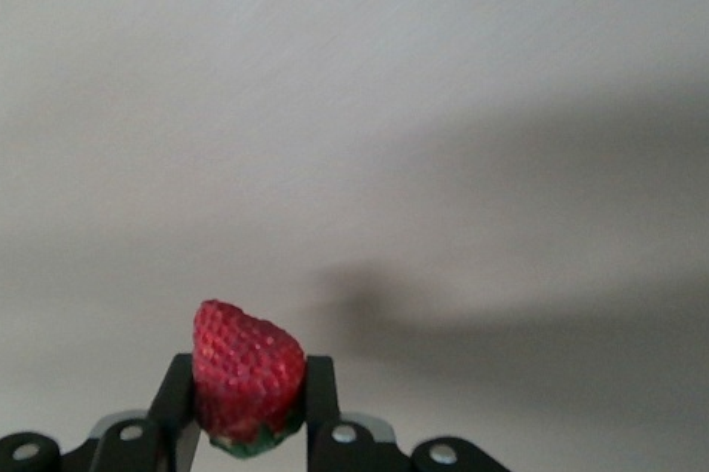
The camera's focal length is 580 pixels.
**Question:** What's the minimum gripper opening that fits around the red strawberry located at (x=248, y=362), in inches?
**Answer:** 1.1 in

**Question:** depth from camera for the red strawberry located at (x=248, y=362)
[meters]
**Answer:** 0.138 m

